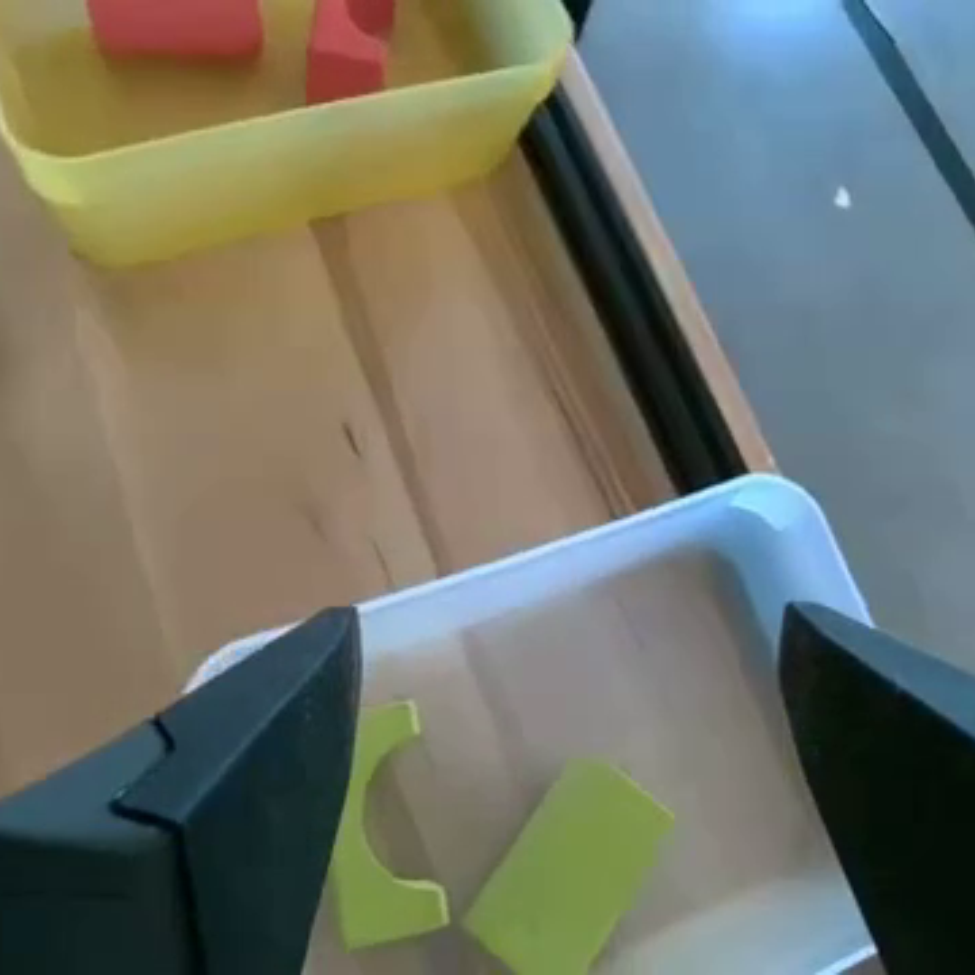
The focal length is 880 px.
How far ahead of the fingertips, along the gripper's axis, is the yellow bin at (182,158)? [m]
The approach-axis offset between the TCP and the yellow bin at (182,158) is 0.192 m.
How far forward, along the gripper's axis, is the yellow-green block at (567,881) from the tips of the jaws? [m]
Only counting the approach direction, the yellow-green block at (567,881) is forward of the fingertip plane by 0.102 m.
Figure out if the end effector must move up or down in its own image frame to point at the yellow-green block at (567,881).
To be aimed dead at the yellow-green block at (567,881), I should move in my camera view down.
What's the vertical misalignment between the gripper heading and the yellow bin at (182,158), seen in the wrist cam? [m]
The vertical component of the yellow bin at (182,158)'s offset from the gripper axis, in the wrist image, is 0.057 m up.
sideways move needed to align with the yellow bin at (182,158)? [m]
The lateral shift required before the jaws line up with the yellow bin at (182,158) is 0.107 m left.
